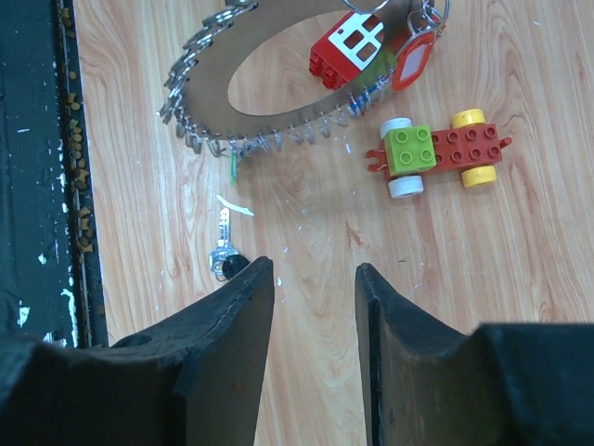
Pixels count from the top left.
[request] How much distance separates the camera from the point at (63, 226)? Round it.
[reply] around 33 cm
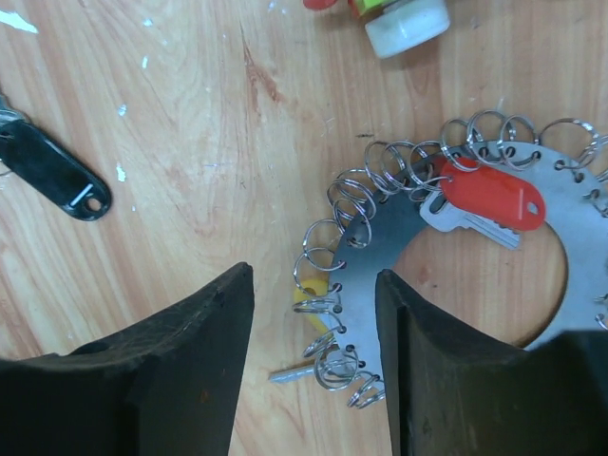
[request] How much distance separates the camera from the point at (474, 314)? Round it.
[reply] around 20 cm
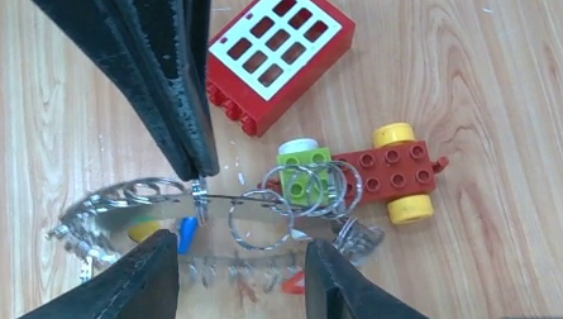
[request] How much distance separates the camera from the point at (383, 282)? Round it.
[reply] around 35 cm
